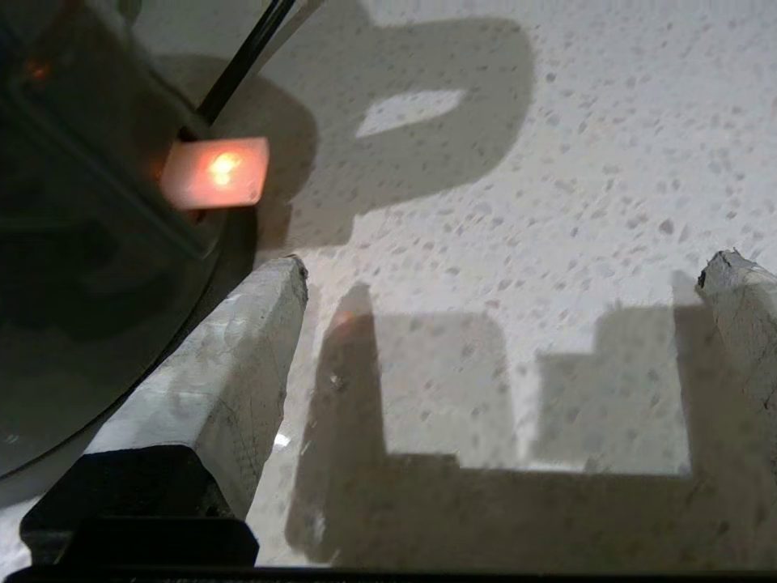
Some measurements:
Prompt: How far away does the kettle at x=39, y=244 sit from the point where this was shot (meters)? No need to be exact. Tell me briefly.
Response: Approximately 0.10 m.

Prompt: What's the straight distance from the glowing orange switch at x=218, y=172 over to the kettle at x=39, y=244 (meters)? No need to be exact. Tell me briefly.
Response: About 0.04 m.

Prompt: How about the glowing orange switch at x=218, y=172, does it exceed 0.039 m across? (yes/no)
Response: no

